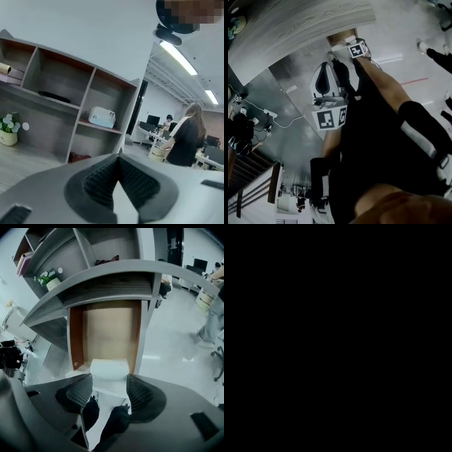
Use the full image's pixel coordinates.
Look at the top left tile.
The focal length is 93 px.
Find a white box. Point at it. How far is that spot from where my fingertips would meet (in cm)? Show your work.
Where the fingertips would meet: pixel (122, 152), depth: about 11.0 cm
White box: pixel (101, 116), depth: about 48.6 cm
Ahead = object depth - fingertip depth = 48.6 - 11.0 = 37.6 cm
Right of the fingertips: about -8.7 cm
Down from the fingertips: about -1.8 cm
Straight-line distance = sqrt(ahead^2 + right^2 + down^2) = sqrt(37.6^2 + (-8.7)^2 + (-1.8)^2) = 38.6 cm
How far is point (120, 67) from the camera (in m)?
0.578
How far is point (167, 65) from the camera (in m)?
2.405
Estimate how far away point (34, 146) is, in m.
0.436
